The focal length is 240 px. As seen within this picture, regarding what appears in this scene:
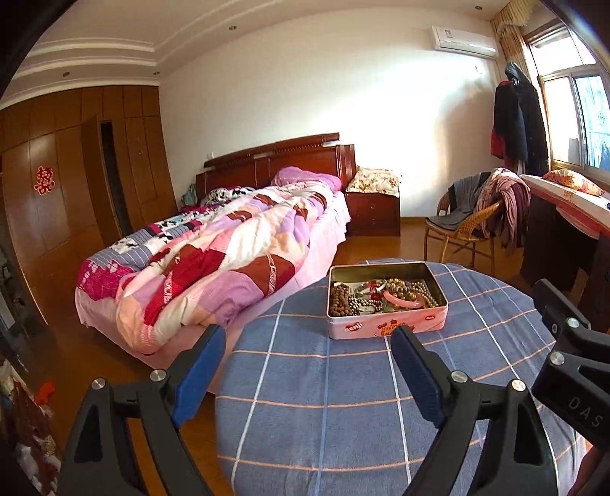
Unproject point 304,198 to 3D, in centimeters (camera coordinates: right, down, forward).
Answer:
(-2.0, -43.7, 154.9)

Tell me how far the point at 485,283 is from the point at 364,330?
0.959 feet

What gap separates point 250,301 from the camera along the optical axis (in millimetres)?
658

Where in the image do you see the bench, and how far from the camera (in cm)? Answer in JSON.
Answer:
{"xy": [324, 400], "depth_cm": 26.0}

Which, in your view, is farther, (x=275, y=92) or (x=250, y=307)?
(x=275, y=92)

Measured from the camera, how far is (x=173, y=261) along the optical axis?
86.4cm

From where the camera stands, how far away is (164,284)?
0.762 meters

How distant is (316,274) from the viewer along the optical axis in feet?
4.007

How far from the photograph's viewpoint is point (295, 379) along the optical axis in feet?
0.973

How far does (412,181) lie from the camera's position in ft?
7.387

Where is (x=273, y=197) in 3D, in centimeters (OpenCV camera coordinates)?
(-27.6, -53.4, 185.4)

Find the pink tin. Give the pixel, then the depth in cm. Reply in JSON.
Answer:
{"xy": [385, 301], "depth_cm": 38.9}

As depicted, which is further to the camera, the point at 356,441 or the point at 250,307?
the point at 250,307

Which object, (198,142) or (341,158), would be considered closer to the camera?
(341,158)

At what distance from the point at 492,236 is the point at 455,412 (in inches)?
55.72

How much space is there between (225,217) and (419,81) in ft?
7.808

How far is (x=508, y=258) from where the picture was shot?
1.439m

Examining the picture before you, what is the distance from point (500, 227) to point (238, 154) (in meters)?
2.705

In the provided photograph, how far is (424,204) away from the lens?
2323 millimetres
